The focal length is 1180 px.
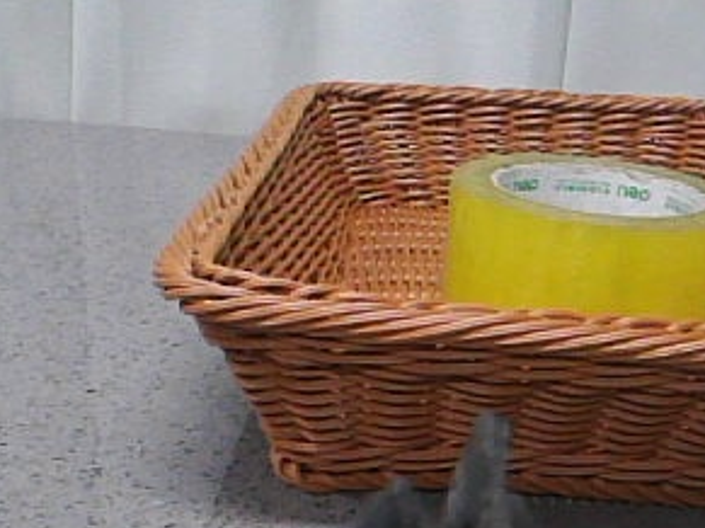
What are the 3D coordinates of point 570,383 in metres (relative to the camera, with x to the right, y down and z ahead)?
(0.055, 0.030, 0.295)

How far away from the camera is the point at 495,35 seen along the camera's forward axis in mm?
760

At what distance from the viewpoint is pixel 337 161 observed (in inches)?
23.40

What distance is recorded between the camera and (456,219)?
428 mm

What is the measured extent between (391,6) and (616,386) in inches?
20.08

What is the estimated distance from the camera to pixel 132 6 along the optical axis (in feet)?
2.549

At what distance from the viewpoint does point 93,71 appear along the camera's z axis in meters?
0.794

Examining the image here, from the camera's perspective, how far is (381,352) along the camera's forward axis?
0.974 ft

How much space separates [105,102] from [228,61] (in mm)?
86

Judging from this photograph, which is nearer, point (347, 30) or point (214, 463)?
point (214, 463)

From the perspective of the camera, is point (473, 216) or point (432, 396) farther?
point (473, 216)

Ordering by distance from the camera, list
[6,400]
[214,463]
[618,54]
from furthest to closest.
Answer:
[618,54]
[6,400]
[214,463]

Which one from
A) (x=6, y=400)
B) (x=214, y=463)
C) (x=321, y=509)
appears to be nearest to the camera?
(x=321, y=509)

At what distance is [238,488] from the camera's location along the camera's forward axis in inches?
13.41

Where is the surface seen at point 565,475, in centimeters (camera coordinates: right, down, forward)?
(5.9, 5.9, 32.6)

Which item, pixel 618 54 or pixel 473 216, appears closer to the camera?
pixel 473 216

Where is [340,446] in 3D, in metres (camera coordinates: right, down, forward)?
(-0.003, 0.050, 0.326)

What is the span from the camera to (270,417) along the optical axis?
324 millimetres

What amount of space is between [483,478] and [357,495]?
0.227 metres

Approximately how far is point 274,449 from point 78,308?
0.167 m

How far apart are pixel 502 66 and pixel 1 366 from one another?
0.440 metres

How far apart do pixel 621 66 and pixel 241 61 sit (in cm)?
24.5

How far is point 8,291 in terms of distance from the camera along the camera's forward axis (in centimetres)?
49.0
